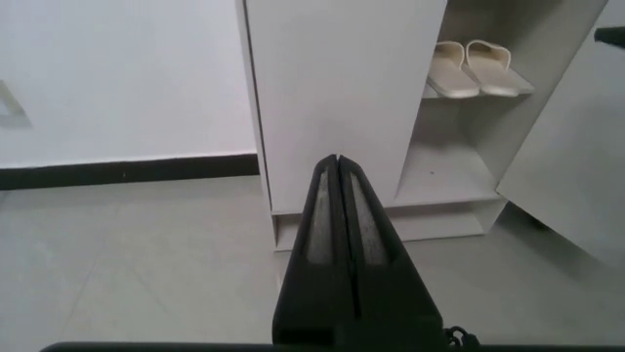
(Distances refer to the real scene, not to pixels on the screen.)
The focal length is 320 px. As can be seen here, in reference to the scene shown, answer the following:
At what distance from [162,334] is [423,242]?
565mm

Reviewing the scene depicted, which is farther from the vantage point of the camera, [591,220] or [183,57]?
[183,57]

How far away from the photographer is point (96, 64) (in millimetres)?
627

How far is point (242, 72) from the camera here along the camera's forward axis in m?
0.667

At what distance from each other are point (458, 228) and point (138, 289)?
2.308 feet

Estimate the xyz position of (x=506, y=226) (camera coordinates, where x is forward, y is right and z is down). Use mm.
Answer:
(744, 476, 108)

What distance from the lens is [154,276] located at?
2.146ft

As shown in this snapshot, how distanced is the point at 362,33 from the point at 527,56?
0.347 m

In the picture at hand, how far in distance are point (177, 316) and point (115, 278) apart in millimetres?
166

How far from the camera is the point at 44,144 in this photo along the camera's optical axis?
0.733 metres

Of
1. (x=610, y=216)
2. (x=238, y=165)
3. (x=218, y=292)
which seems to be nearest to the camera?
(x=610, y=216)

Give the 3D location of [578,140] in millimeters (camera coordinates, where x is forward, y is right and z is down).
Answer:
(460, 405, -61)

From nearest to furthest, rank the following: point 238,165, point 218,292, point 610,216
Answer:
point 610,216 → point 218,292 → point 238,165

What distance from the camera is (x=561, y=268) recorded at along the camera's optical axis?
671 millimetres

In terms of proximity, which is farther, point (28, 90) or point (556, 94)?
point (28, 90)

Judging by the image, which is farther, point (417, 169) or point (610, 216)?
point (417, 169)

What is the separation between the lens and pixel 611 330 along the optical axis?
586 mm

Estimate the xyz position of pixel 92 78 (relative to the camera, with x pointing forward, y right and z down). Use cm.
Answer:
(64.7, -44.1, -21.0)

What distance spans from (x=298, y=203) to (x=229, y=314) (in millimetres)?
254

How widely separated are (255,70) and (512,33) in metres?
0.487

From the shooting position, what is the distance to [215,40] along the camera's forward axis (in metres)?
0.620

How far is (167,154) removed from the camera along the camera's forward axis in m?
0.786

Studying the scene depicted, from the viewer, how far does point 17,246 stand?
0.698 meters
